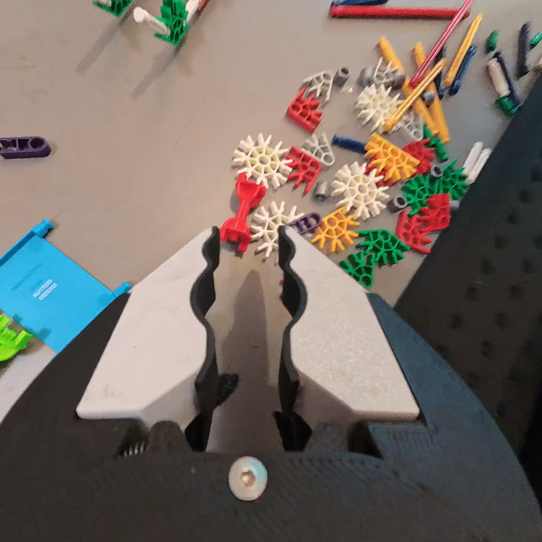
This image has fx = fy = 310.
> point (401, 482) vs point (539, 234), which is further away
In terms of distance to the camera, between point (401, 482) and point (539, 234) the larger belongs to point (539, 234).
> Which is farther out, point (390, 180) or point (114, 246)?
Between point (114, 246) and point (390, 180), the one that lies farther from the camera is point (390, 180).
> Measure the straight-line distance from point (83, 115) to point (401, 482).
Straight-line distance, point (83, 115) to point (401, 482): 8.7 in.
